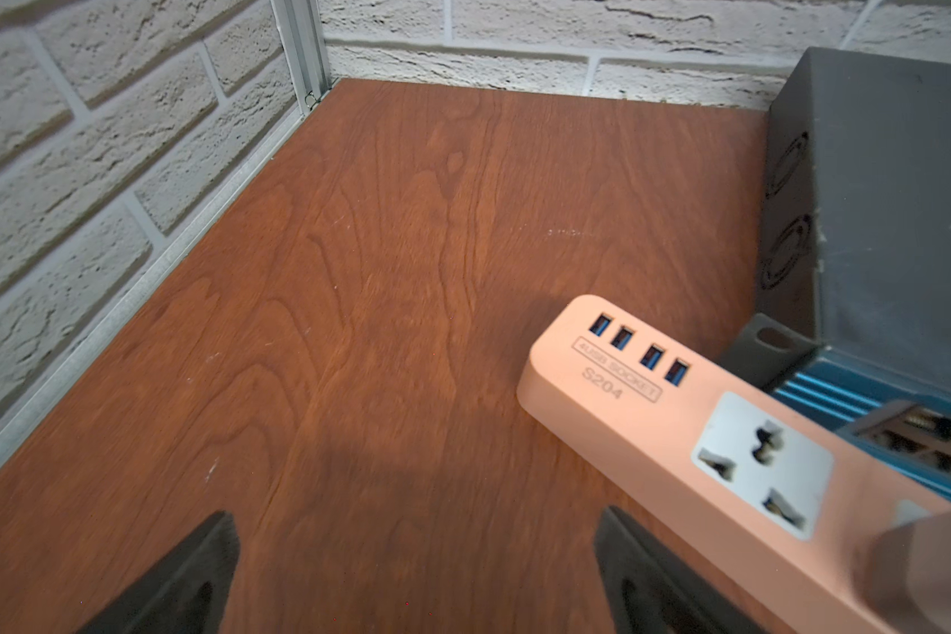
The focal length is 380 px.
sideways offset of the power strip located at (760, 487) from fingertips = right: 4 inches
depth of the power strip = 5 inches
